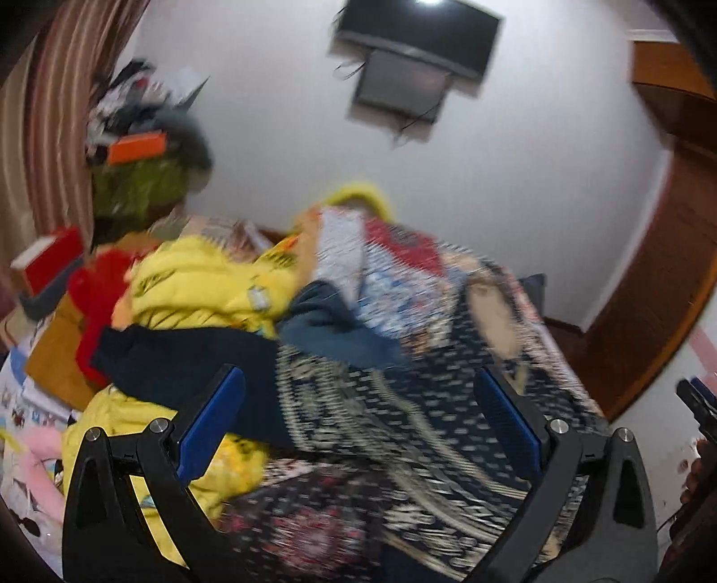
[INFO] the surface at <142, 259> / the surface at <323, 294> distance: 0.338 m
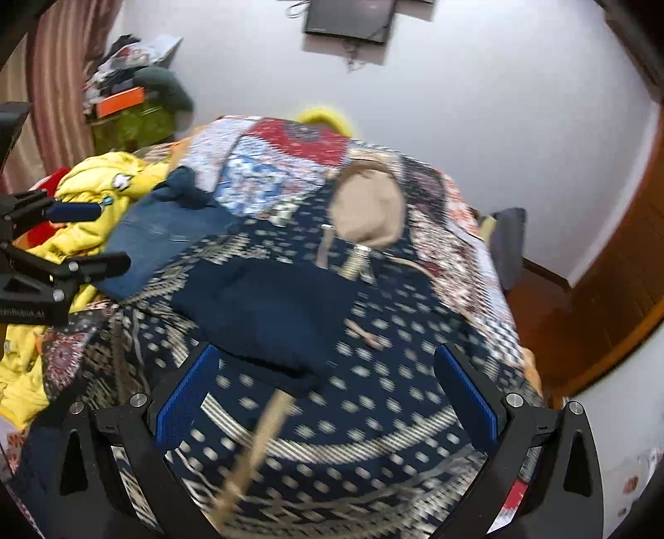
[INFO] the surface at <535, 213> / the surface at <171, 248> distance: 1.795 m
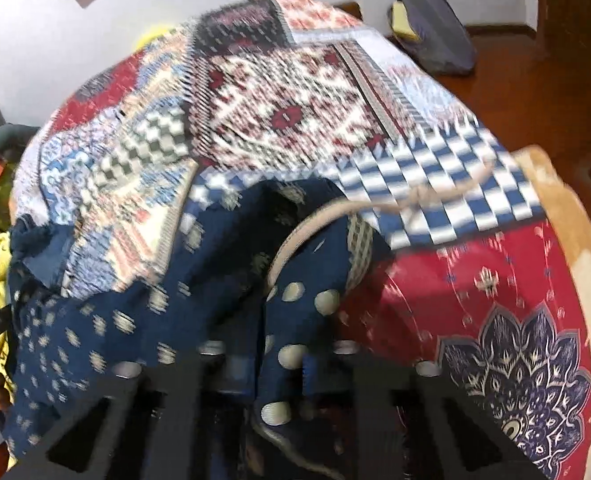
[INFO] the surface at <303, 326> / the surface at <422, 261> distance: 0.075 m
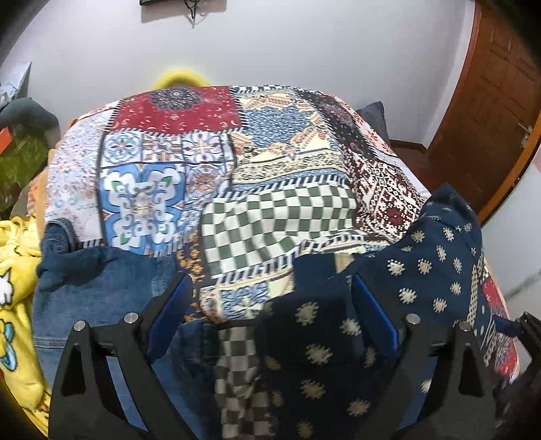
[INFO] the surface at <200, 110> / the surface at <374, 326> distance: 0.404 m
